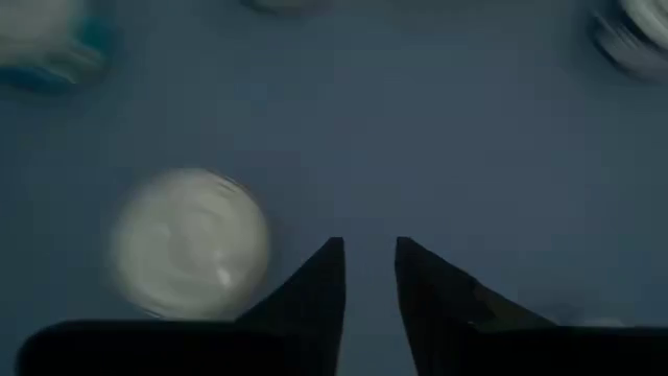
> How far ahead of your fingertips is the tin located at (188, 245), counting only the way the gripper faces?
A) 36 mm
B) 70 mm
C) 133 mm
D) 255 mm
B) 70 mm
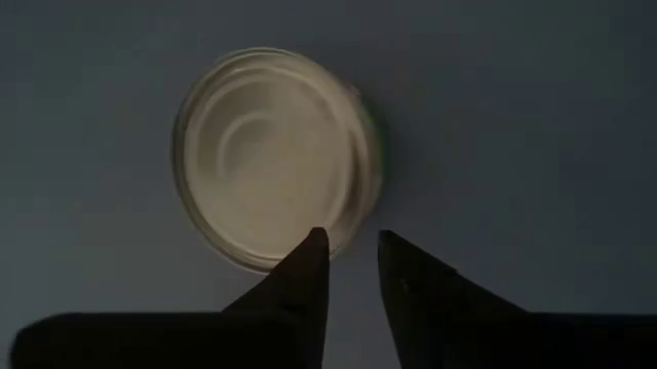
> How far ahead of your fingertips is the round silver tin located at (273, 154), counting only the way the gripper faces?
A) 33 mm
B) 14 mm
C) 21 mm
A) 33 mm
